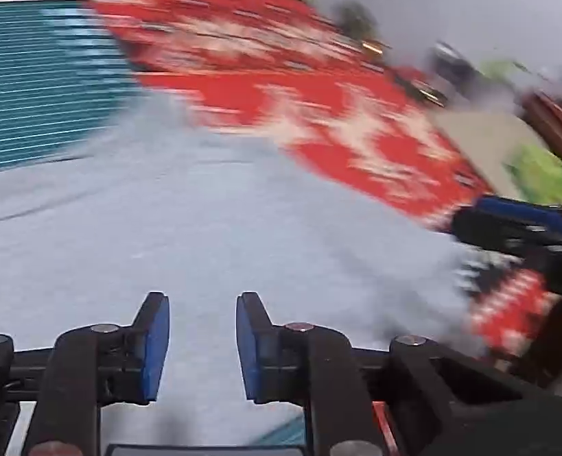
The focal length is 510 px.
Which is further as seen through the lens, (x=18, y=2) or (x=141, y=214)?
(x=18, y=2)

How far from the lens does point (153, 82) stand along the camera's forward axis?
411 millimetres

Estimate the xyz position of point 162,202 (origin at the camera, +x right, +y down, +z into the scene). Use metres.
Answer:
(-0.073, -0.016, 0.312)

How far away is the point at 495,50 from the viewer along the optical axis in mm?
1390

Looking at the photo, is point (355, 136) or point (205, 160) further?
point (355, 136)

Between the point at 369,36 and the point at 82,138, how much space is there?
4.705ft

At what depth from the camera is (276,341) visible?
11.0 cm

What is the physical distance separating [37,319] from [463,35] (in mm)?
1548

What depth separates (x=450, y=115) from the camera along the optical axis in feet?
2.692

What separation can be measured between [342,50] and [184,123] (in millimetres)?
336

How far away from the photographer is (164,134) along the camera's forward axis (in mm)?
348

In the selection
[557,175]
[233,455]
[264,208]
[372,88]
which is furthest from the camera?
[557,175]

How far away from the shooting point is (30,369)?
0.085m

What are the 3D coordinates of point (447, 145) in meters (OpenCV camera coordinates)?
(0.197, -0.093, 0.574)

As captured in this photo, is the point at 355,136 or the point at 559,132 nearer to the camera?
the point at 355,136

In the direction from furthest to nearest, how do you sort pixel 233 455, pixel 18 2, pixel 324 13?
pixel 324 13
pixel 18 2
pixel 233 455

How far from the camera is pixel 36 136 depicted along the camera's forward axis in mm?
314

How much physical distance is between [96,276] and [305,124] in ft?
0.884

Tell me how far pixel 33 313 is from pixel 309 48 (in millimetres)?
465

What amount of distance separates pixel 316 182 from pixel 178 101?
4.92 inches

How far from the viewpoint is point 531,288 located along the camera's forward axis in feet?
1.523

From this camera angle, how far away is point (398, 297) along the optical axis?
1.197 ft

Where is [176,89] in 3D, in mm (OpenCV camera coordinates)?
(-88, -118, 418)
